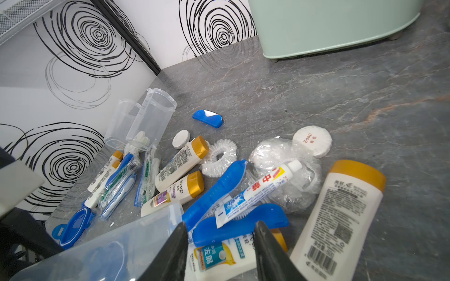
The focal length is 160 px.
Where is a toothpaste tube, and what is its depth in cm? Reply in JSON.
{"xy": [255, 192], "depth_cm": 13.9}
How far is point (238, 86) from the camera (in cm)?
37.2
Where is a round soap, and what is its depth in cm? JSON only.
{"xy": [311, 141], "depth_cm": 20.2}
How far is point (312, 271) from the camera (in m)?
0.128
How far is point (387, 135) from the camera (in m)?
0.175
